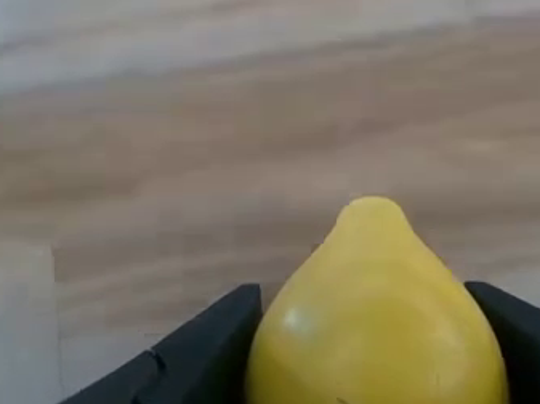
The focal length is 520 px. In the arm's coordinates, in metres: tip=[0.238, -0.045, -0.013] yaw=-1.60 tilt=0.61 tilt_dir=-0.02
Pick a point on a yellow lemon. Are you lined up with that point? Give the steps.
Yellow lemon: at (375, 364)
Spot straight below the gripper: (371, 301)
Offset right in the picture ≈ -0.003 m
Offset up in the picture ≈ -0.012 m
Picture right, in the arm's axes = (cos(yaw), sin(yaw)) = (cos(-1.60), sin(-1.60)) = (-0.029, -1.000)
Picture up, in the arm's axes = (-sin(yaw), cos(yaw)) = (1.000, -0.029)
Move = offset right × picture right + offset up × picture up = -0.003 × (-0.029, -1.000) + (-0.012) × (1.000, -0.029) = (-0.012, 0.003) m
Target = tip + move = (0.238, -0.045) + (-0.012, 0.003) = (0.226, -0.042) m
Distance to move = √((-0.012)² + 0.003²) = 0.012 m
Lined up (within 0.02 m)? 0.012 < 0.02, so yes
